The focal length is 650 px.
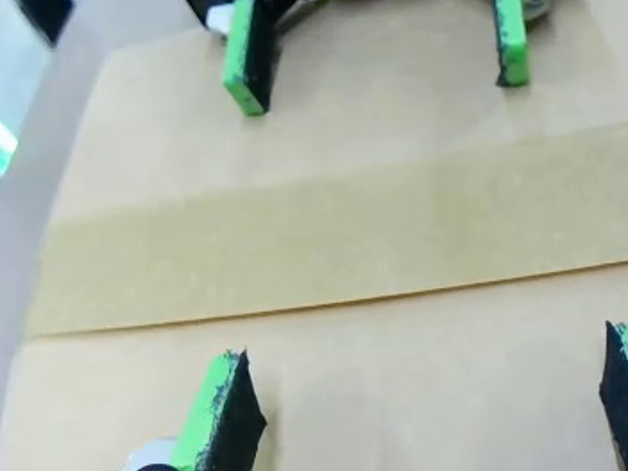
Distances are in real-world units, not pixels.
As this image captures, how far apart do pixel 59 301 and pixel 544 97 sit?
0.169 m

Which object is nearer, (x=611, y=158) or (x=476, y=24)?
(x=611, y=158)

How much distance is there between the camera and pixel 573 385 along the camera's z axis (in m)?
0.137

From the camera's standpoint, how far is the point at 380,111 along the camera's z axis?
0.209m

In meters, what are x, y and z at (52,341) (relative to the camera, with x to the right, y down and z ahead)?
(-0.083, 0.033, 0.194)

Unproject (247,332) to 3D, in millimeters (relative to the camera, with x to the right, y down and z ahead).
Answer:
(-18, 26, 177)

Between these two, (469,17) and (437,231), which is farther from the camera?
(469,17)

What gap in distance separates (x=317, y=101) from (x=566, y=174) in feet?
0.292

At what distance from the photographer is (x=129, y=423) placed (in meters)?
0.171

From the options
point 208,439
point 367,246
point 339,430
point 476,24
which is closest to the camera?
point 208,439

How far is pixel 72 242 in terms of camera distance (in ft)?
0.708

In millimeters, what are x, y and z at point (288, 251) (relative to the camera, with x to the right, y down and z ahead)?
(-7, 5, 188)

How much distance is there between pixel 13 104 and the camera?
61.5 centimetres

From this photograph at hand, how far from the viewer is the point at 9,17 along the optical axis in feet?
1.921

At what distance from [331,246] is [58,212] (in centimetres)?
10.8

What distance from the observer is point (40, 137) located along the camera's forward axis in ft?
1.460

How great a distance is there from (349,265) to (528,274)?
0.049m

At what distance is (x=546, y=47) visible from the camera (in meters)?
0.205

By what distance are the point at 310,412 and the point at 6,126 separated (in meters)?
0.580

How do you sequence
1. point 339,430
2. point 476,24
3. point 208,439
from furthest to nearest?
point 476,24 → point 339,430 → point 208,439

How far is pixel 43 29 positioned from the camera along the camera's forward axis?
185.1 centimetres

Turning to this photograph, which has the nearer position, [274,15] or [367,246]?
[367,246]

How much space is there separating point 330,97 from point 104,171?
0.284 ft
